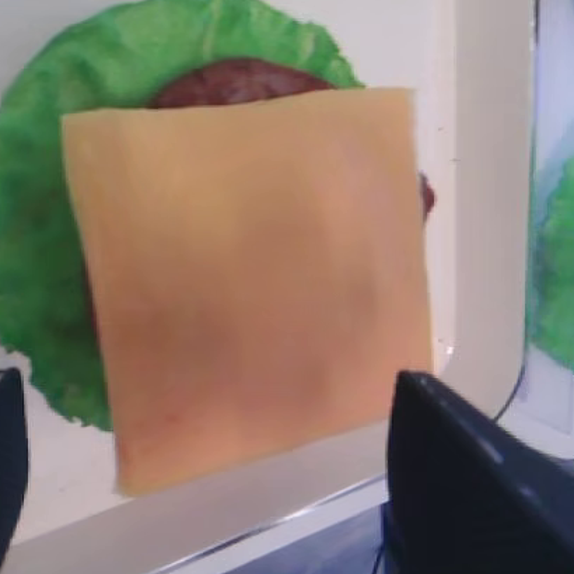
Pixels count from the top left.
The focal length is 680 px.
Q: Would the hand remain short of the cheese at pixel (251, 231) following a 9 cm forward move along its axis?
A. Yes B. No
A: B. No
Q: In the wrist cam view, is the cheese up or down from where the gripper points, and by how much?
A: up by 1.4 cm
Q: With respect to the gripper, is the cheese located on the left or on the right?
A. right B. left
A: A. right
